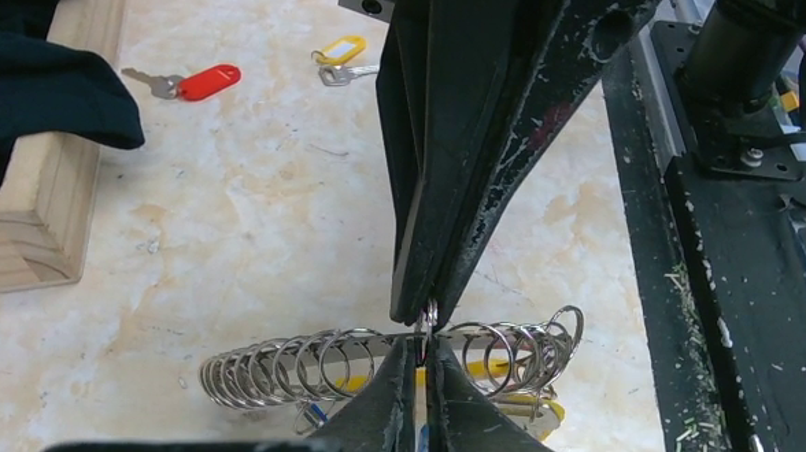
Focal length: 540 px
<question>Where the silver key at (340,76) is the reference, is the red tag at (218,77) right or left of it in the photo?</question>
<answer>left</answer>
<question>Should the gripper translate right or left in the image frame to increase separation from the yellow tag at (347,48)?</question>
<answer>right</answer>
